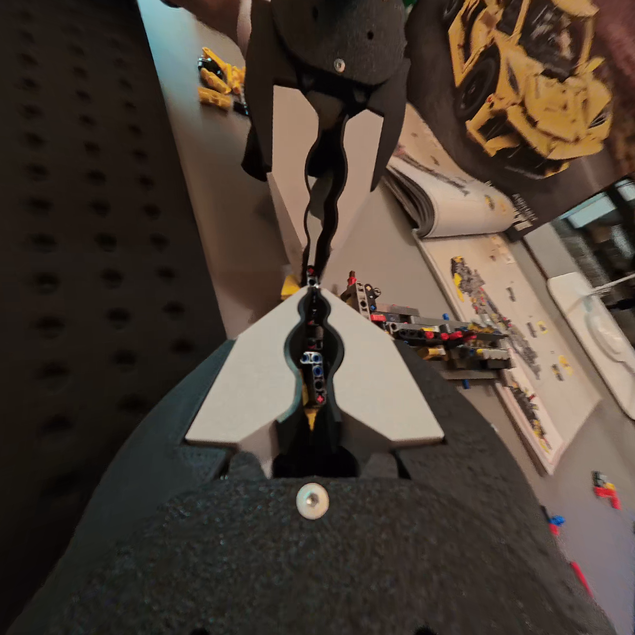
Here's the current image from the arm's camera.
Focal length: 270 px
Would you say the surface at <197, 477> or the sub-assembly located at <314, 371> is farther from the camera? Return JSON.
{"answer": "sub-assembly located at <314, 371>"}

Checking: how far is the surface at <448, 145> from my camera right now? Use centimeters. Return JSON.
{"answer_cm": 43.2}

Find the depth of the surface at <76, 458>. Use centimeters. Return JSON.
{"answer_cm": 10.2}

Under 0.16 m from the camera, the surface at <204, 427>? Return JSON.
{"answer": true}

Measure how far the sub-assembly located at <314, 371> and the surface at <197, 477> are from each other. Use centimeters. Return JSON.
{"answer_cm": 10.4}

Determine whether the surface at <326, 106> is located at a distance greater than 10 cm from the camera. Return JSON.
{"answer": true}

